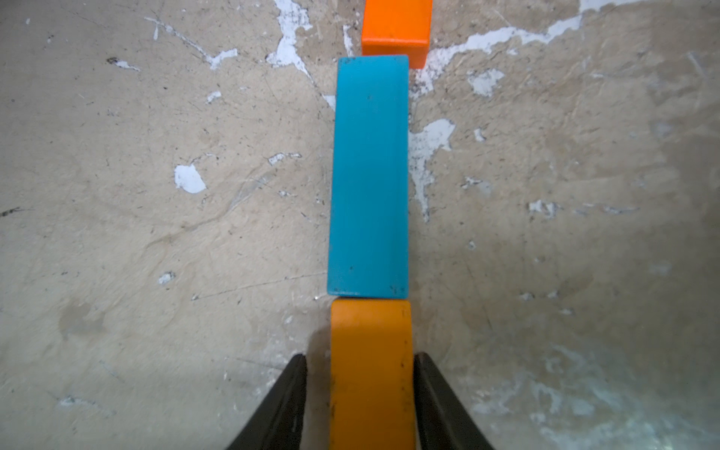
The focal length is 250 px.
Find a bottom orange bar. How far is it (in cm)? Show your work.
Position in the image: (372, 370)
Edge pixels: (330, 374), (412, 374)
Apparent span = 412 − 330 = 82 px
Physical span ≈ 2.8 cm
Distance = focal length × physical span ÷ apparent span = 250 × 2.8 ÷ 82 = 8.5 cm
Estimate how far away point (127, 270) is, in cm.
11.4
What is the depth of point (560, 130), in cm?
10.8
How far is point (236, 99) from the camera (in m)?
0.123
